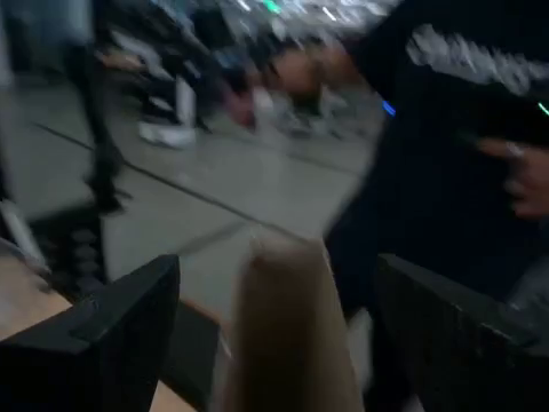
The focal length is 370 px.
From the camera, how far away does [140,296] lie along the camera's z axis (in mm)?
74

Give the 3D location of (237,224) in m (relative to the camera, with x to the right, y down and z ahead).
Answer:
(-0.297, 0.148, 2.914)

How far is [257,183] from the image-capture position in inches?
146.00

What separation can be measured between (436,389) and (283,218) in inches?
117.74

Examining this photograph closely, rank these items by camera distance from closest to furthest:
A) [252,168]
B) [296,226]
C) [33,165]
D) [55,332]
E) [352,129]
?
1. [55,332]
2. [296,226]
3. [33,165]
4. [252,168]
5. [352,129]

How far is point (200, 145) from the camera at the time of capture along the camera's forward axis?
15.133 ft

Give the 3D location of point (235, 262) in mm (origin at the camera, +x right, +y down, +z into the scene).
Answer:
(-266, 376, 2453)

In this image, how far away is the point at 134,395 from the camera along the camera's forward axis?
72 mm

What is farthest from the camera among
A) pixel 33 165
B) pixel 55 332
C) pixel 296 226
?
pixel 33 165

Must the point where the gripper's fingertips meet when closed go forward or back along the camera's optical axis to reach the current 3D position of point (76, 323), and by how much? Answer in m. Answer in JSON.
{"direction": "back", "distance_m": 0.048}

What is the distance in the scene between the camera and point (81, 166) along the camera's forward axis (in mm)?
3495

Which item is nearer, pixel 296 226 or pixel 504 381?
pixel 504 381

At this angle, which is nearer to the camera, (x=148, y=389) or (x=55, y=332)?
(x=55, y=332)

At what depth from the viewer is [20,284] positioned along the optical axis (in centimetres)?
65.2

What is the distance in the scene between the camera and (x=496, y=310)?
0.074 meters

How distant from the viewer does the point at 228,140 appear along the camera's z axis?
493.8 cm

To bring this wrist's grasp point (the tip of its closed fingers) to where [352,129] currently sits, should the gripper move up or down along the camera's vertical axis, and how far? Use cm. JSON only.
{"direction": "up", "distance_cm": 100.6}

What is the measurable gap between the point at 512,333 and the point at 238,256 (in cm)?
249.1

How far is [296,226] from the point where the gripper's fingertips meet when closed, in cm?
288.0

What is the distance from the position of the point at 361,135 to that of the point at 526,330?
16.381 feet

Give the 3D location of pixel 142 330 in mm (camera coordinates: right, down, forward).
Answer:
(-27, 26, 75)

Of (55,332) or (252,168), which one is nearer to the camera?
(55,332)

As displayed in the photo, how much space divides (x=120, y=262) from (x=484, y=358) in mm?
2456

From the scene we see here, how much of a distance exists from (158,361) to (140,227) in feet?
9.206

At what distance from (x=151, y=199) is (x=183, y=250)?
2.852ft

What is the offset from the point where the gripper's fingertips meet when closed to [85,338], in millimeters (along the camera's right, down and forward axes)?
(-33, 1, -53)

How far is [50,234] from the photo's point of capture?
0.802 m
